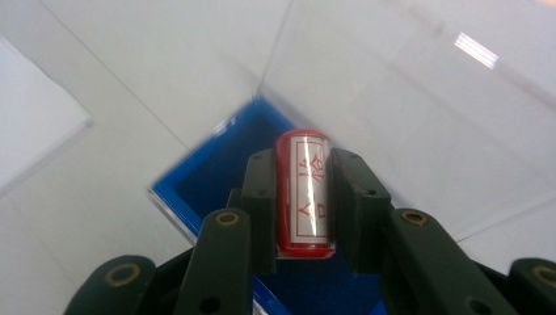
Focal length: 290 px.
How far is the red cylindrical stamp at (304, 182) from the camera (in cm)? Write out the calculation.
True size ~ 4.1 cm
Endpoints: (304, 129), (306, 257)
Size in pixels = sqrt((306 - 304)**2 + (257 - 129)**2) = 128 px
Distance from the camera = focal length * true size / size in pixels = 290 * 4.1 / 128 = 9.3 cm
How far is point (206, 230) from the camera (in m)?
0.07
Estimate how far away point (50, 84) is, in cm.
18.7
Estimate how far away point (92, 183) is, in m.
0.17
